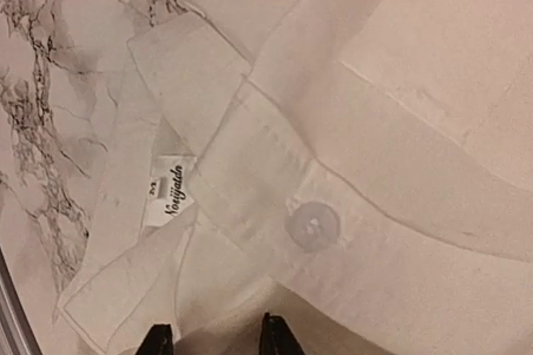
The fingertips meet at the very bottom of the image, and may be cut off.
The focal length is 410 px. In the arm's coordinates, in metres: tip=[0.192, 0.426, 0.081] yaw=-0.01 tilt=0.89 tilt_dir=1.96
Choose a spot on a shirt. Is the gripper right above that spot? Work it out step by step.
Shirt: pixel (453, 31)
Spot straight below the gripper: (224, 336)
Offset right in the picture: about 0.075 m
Offset up in the picture: about 0.083 m
Picture right, in the arm's axes = (cos(yaw), sin(yaw)) = (cos(-0.01), sin(-0.01)) = (1.000, -0.010)
Picture up, in the arm's axes = (-sin(yaw), cos(yaw)) = (0.010, 1.000)
Move = offset right * picture right + offset up * picture up = 0.075 * (1.000, -0.010) + 0.083 * (0.010, 1.000) = (0.076, 0.082) m
Goal = tip + move = (0.192, 0.426) + (0.076, 0.082) = (0.268, 0.508) m
Distance to move = sqrt(0.076^2 + 0.082^2) = 0.112 m
Lined up (within 0.02 m)? 0.112 >= 0.02, so no
